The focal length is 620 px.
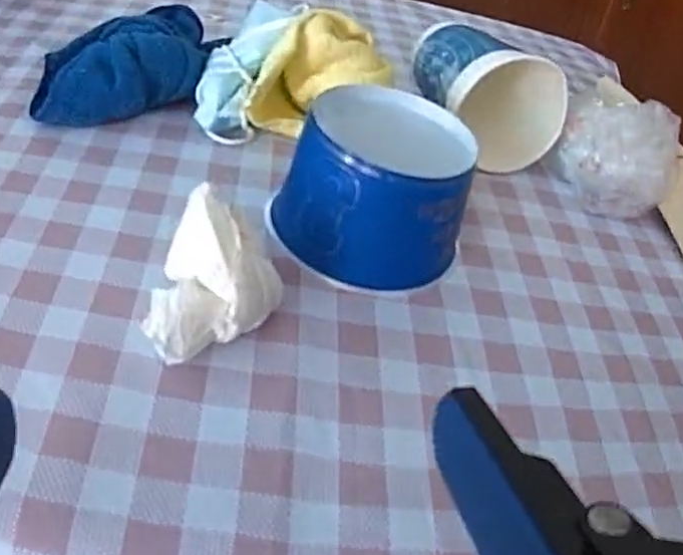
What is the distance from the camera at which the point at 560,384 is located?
0.747ft

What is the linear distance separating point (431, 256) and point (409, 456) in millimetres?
83

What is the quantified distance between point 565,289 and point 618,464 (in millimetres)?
92

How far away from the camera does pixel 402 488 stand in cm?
18.1

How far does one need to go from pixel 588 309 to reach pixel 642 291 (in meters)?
0.047

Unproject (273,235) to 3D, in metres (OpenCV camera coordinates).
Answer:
(-0.028, -0.017, 0.250)

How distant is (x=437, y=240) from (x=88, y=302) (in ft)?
0.434

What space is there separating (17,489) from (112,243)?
0.355 feet

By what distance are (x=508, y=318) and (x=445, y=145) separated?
0.075 m

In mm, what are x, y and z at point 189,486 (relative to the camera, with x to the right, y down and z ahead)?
(-41, 60, 163)

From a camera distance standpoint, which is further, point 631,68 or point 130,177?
point 631,68

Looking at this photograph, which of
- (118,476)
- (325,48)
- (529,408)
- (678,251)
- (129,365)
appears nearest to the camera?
(118,476)

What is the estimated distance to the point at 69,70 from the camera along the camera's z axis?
256mm

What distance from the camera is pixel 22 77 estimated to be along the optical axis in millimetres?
299

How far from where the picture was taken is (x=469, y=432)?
10.3 centimetres

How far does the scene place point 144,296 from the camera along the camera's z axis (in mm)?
210

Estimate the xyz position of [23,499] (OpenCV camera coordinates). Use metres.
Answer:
(-0.084, 0.063, 0.144)

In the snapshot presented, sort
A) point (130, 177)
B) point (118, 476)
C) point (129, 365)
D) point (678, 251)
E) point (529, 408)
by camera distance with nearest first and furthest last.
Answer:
point (118, 476), point (129, 365), point (529, 408), point (130, 177), point (678, 251)

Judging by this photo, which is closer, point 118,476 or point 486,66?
point 118,476

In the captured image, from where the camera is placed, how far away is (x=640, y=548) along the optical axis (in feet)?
0.246

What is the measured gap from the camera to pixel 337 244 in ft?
0.760

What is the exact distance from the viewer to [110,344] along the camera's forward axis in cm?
19.1

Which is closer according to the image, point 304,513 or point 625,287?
point 304,513
